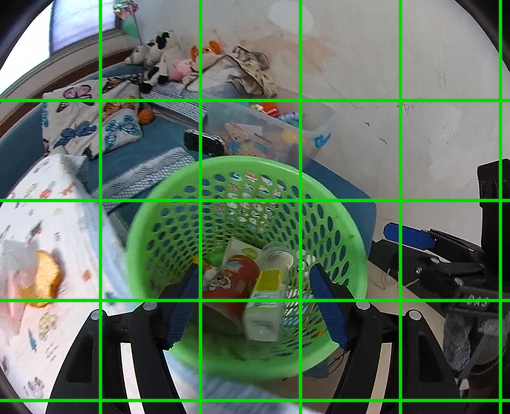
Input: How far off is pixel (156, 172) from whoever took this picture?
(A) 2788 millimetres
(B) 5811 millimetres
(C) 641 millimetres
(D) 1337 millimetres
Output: (C) 641 millimetres
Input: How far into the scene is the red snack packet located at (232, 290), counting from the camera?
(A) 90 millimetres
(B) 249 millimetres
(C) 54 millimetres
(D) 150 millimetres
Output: (B) 249 millimetres
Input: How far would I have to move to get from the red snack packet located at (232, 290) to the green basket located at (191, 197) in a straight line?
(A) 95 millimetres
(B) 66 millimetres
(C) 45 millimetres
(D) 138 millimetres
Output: (D) 138 millimetres
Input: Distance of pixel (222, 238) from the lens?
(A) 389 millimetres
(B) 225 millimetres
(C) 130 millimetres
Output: (A) 389 millimetres
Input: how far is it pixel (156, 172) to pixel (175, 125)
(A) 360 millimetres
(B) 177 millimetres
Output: (A) 360 millimetres
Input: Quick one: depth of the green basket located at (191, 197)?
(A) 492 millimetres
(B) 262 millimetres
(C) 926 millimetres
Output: (B) 262 millimetres
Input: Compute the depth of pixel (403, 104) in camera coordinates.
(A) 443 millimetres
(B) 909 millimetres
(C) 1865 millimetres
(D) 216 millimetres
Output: (A) 443 millimetres
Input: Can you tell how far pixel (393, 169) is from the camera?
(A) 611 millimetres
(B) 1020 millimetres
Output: (A) 611 millimetres
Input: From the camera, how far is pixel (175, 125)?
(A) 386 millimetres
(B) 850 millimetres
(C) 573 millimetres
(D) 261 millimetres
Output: (B) 850 millimetres
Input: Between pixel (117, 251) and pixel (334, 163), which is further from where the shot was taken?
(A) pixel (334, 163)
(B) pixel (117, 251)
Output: (A) pixel (334, 163)
